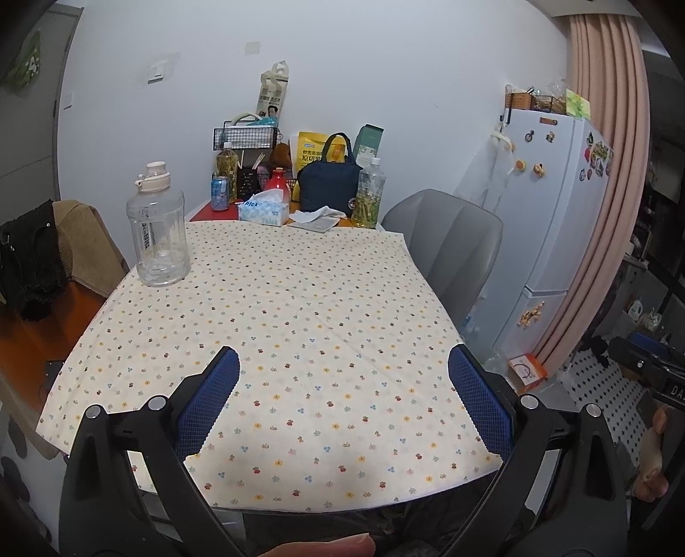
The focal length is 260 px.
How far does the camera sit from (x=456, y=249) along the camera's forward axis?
85.3 centimetres

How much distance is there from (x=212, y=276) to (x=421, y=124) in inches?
45.29

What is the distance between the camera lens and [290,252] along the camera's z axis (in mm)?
629

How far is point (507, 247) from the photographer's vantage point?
1.157 meters

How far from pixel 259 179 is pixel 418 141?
778 millimetres

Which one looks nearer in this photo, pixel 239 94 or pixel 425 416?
pixel 425 416

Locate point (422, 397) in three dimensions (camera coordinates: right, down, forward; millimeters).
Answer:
(108, 168, 319)

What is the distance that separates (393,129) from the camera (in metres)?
1.095

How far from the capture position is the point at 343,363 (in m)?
0.359

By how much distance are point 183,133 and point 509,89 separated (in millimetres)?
1712

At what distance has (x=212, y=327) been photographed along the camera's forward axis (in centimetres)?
37.0

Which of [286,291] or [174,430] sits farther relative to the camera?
[286,291]

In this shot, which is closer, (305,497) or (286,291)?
(305,497)

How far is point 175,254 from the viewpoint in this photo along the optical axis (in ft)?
1.437

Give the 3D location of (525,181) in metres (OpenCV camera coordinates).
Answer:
(0.891, -0.451, 1.001)

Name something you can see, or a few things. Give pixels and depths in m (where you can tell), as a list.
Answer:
- tissue box (263, 211): 0.724 m
- clear water jug (157, 225)
- navy bag (328, 184): 0.854 m
- table (274, 326): 0.402 m

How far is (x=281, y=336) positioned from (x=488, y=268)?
63.1cm

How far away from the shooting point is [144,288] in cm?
41.1
